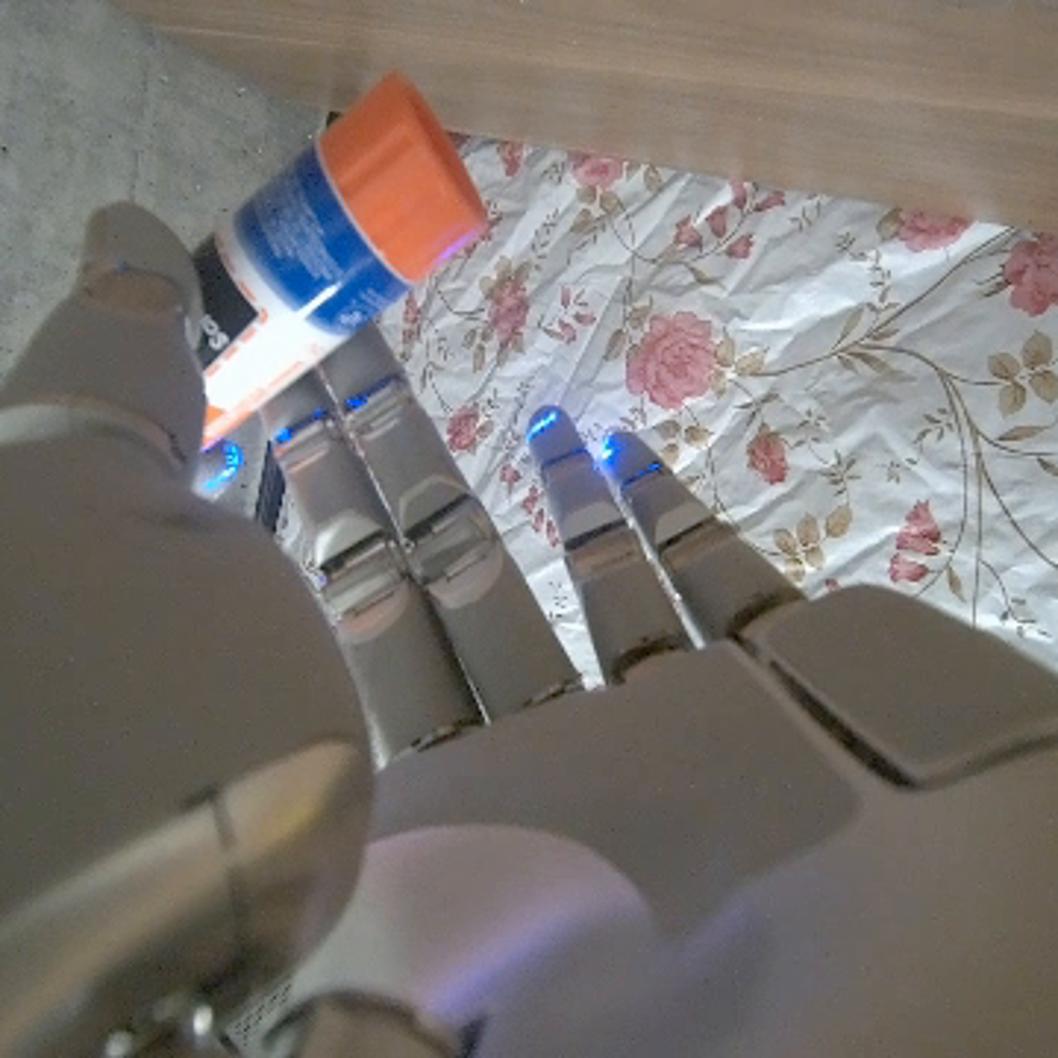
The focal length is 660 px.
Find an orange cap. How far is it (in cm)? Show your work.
Pixel: (389, 160)
Edge pixels: (350, 215), (452, 144)
Size in the image = sqrt((452 - 350)^2 + (215 - 144)^2) = 124 px
True size: about 1.8 cm
Distance = focal length * true size / size in the image = 660 * 1.8 / 124 = 9.6 cm
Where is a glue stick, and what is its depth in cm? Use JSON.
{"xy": [351, 224], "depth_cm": 10.2}
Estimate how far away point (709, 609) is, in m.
0.104
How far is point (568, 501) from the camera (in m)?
0.136
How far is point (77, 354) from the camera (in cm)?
7.9
